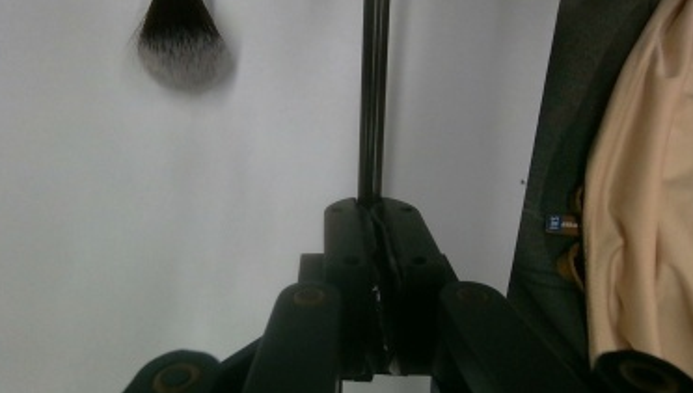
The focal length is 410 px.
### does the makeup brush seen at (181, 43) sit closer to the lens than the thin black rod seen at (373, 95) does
no

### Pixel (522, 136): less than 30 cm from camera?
yes

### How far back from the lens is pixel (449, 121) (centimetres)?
19.5

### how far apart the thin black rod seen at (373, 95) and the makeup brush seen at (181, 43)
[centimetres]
8.9

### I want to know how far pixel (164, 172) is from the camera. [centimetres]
17.6

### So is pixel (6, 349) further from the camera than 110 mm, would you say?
yes

